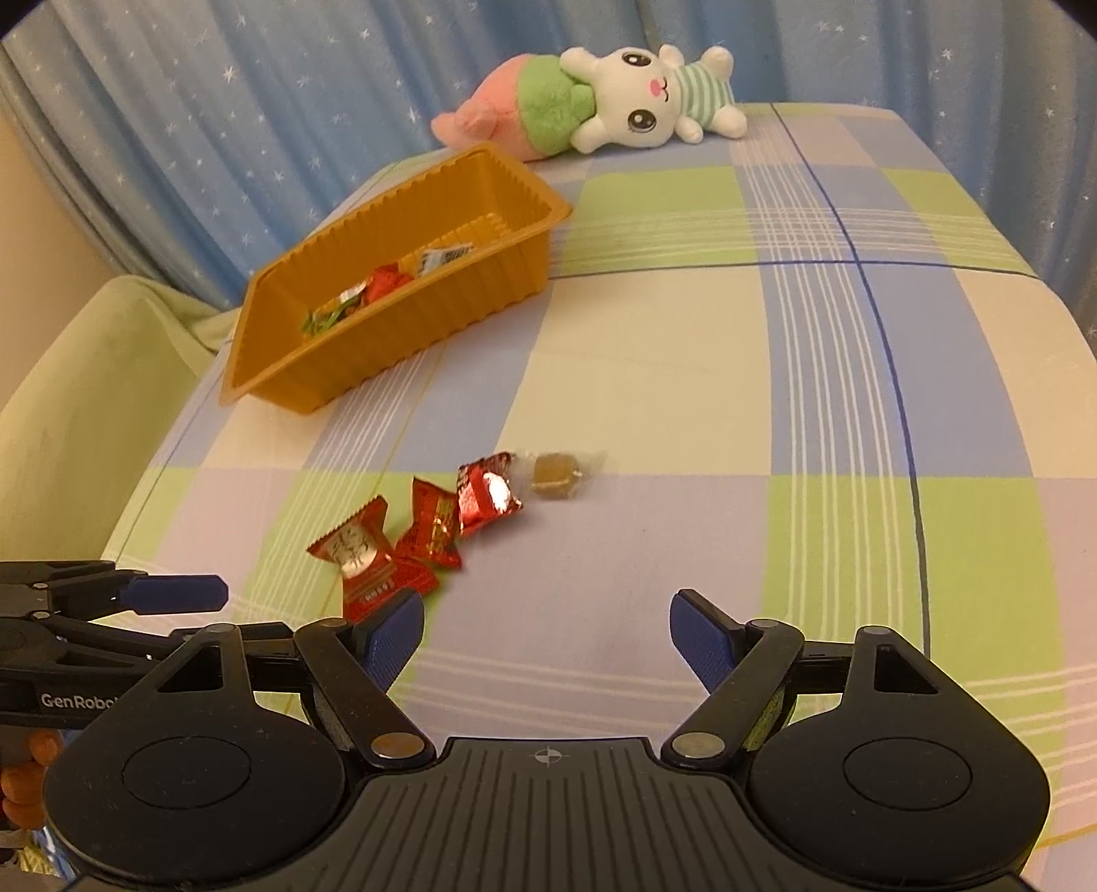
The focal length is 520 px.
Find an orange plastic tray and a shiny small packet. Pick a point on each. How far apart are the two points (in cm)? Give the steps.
Orange plastic tray: pixel (481, 196), depth ≈ 43.6 cm
Shiny small packet: pixel (485, 497), depth ≈ 25.1 cm
Gap across the image ≈ 27.8 cm
Depth gap = 43.6 - 25.1 = 18.5 cm
Distance = √(gap across the image² + depth gap²) = √(27.8² + 18.5²) = 33.4 cm
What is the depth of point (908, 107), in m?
0.466
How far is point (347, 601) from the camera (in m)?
0.231
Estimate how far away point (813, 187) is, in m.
0.350
